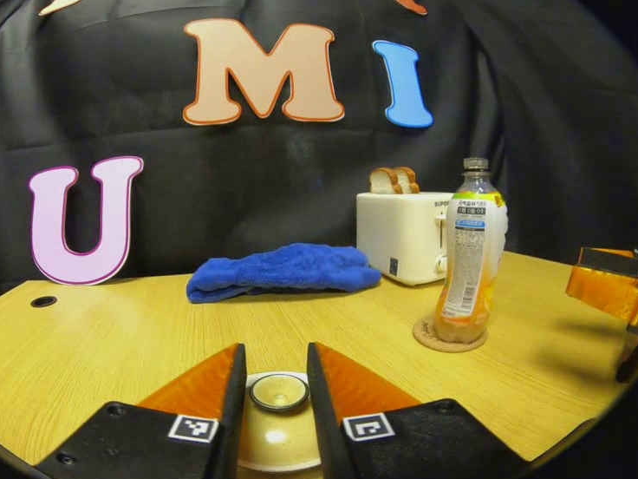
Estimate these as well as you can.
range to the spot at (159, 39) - 38.7 cm.
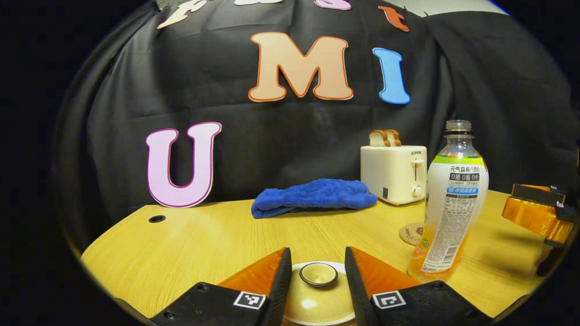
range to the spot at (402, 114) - 63.6 cm.
